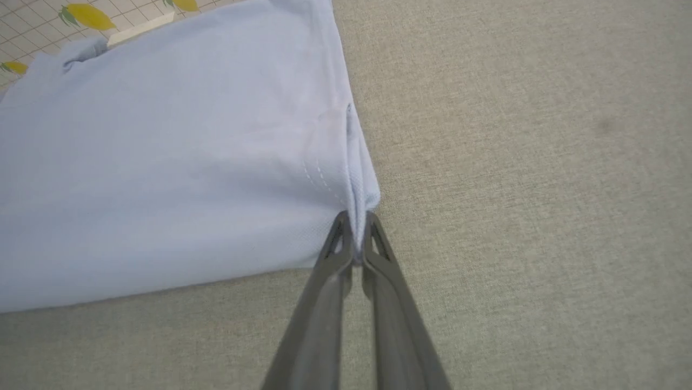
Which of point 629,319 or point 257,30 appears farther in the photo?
point 257,30

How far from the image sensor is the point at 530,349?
0.422ft

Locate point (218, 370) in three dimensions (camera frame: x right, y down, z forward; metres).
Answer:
(-0.073, 0.100, 0.149)

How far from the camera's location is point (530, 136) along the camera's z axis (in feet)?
0.535

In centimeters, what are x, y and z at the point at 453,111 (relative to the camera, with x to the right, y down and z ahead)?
(7.1, -5.5, 17.7)

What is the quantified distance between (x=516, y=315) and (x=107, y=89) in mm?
358

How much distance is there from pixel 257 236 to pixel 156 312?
9.4 centimetres

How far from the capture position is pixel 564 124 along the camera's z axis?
0.534 feet

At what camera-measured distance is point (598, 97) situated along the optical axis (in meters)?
0.167

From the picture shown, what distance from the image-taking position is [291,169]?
0.140 meters

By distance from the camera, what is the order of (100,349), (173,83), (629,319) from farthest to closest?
(173,83), (100,349), (629,319)

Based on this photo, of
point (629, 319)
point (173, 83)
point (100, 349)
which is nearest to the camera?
point (629, 319)

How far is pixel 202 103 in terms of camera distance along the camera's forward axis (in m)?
0.206

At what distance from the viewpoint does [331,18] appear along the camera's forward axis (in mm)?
217

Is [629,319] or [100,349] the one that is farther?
[100,349]

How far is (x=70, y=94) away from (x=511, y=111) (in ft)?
1.244

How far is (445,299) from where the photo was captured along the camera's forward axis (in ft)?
0.464

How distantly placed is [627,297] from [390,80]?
18.7 centimetres

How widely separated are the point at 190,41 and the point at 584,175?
31.9cm

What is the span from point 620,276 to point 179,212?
250 mm

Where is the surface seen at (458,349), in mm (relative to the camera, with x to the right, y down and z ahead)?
(56, 78, 134)

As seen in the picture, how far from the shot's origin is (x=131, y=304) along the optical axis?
170 mm

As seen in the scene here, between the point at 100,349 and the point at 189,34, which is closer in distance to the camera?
the point at 100,349
